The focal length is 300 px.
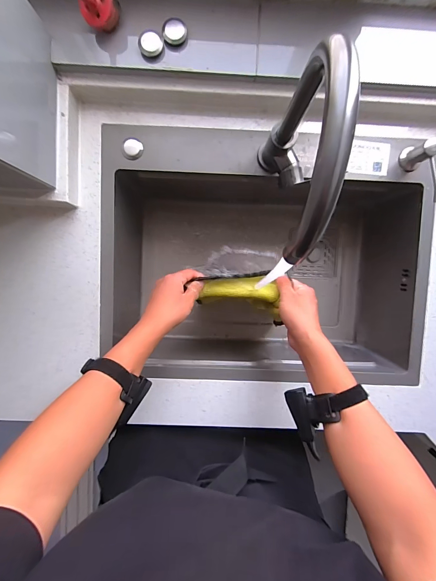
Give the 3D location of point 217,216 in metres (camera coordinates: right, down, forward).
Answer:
(-0.002, -0.179, 0.726)

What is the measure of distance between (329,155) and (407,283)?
471 mm

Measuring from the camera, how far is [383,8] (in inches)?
18.76

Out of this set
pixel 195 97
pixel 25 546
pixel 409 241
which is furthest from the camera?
pixel 409 241

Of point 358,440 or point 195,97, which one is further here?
point 195,97

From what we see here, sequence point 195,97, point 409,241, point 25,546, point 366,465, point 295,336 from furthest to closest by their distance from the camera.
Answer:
point 409,241, point 195,97, point 295,336, point 366,465, point 25,546

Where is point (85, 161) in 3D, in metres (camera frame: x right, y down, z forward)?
(-0.228, -0.222, 0.520)

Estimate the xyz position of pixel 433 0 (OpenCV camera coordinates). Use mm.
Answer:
(334, -448, 466)

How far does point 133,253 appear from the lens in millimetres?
674

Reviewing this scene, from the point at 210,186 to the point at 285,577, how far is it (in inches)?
25.57

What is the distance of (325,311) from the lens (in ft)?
2.642

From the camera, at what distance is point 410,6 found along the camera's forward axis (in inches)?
18.65

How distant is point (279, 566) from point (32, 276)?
54.7 cm

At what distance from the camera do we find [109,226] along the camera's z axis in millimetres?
539

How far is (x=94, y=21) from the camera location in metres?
0.428

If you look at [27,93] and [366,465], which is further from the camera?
[27,93]

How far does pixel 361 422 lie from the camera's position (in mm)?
358

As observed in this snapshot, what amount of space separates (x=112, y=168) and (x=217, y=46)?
0.831 ft

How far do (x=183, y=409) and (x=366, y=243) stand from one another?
0.573 meters

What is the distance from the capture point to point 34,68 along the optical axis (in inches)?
18.08

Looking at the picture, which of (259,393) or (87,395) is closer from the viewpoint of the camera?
(87,395)

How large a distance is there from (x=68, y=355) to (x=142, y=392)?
6.80 inches

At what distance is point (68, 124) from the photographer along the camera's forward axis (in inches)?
19.80
